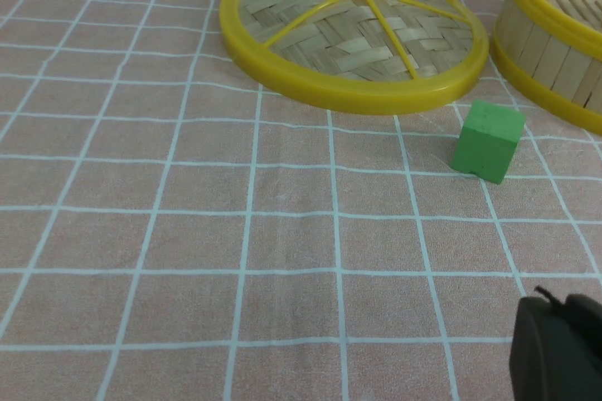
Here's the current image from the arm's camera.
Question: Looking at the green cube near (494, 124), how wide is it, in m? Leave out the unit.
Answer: 0.034

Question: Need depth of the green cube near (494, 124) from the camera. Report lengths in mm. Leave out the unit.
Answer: 315

